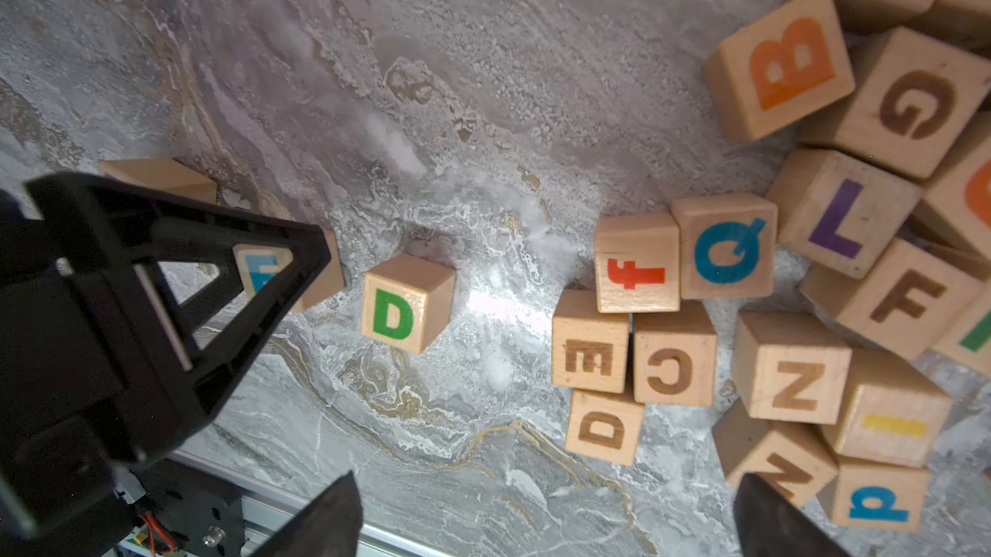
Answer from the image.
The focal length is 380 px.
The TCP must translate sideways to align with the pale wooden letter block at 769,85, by 2.6 in right.
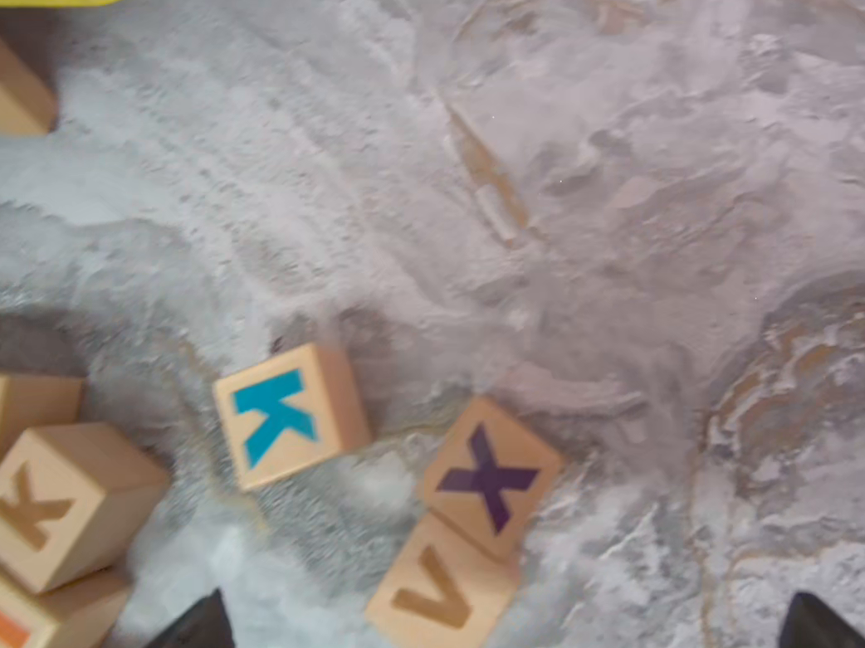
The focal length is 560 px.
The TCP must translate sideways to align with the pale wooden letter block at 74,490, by 4.5 in left.
